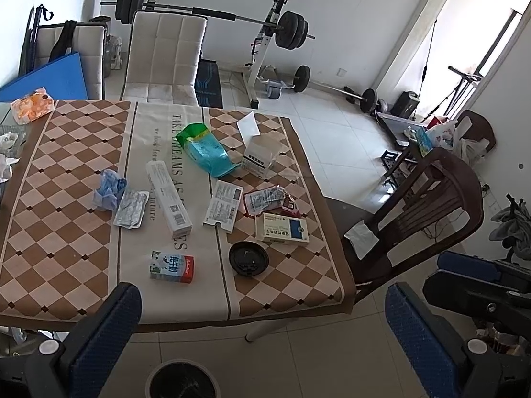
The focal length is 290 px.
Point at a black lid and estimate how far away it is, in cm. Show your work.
Location: (248, 258)
Opposite edges: (230, 264), (266, 252)
Size in pixels = √((266 − 230)² + (264 − 252)²) = 38 px
True size ≈ 8.8 cm
Distance from the camera = focal length × true size ÷ size in pixels = 290 × 8.8 ÷ 38 = 67.2 cm
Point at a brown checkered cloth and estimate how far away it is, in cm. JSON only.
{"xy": [301, 279], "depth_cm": 66.8}
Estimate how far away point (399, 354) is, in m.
1.359
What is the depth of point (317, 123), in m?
2.591
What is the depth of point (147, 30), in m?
1.239
